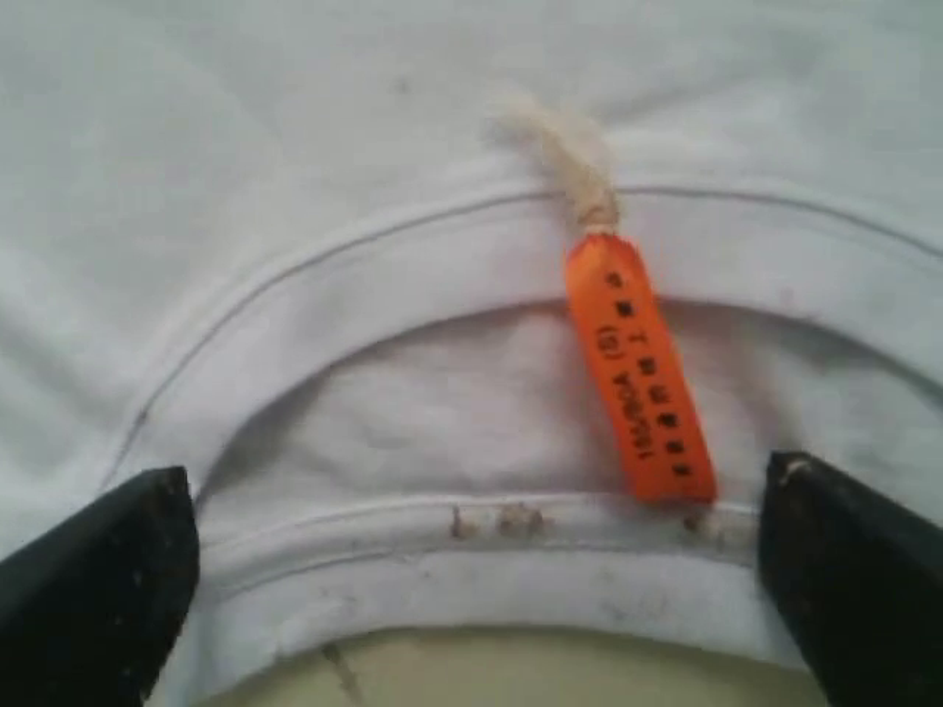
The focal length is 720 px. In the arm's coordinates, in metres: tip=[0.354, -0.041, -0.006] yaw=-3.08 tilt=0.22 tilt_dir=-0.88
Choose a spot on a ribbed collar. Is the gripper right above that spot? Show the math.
Ribbed collar: at (442, 575)
Going straight down, the gripper lands at: (481, 503)
Gap right in the picture ~ -0.006 m
Gap up in the picture ~ -0.014 m
Picture right, in the arm's axes = (cos(yaw), sin(yaw)) = (cos(-3.08), sin(-3.08)) = (-0.998, -0.062)
Picture up, in the arm's axes = (-sin(yaw), cos(yaw)) = (0.062, -0.998)
Move = gap right * picture right + gap up * picture up = -0.006 * (-0.998, -0.062) + (-0.014) * (0.062, -0.998) = (0.005, 0.014) m
Goal = tip + move = (0.354, -0.041) + (0.005, 0.014) = (0.359, -0.027) m
Length of the move = sqrt(0.005**2 + 0.014**2) = 0.015 m
Lined up (within 0.02 m)? 0.015 < 0.02, so yes
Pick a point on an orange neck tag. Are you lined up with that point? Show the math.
Orange neck tag: at (638, 368)
Going straight down, the gripper lands at: (481, 503)
Gap right in the picture ~ 0.025 m
Gap up in the picture ~ 0.026 m
Picture right, in the arm's axes = (cos(yaw), sin(yaw)) = (cos(-3.08), sin(-3.08)) = (-0.998, -0.062)
Picture up, in the arm's axes = (-sin(yaw), cos(yaw)) = (0.062, -0.998)
Move = gap right * picture right + gap up * picture up = 0.025 * (-0.998, -0.062) + 0.026 * (0.062, -0.998) = (-0.023, -0.027) m
Goal = tip + move = (0.354, -0.041) + (-0.023, -0.027) = (0.331, -0.068) m
Length of the move = sqrt((-0.023)**2 + (-0.027)**2) = 0.035 m
Lined up (within 0.02 m)? 0.035 >= 0.02, so no
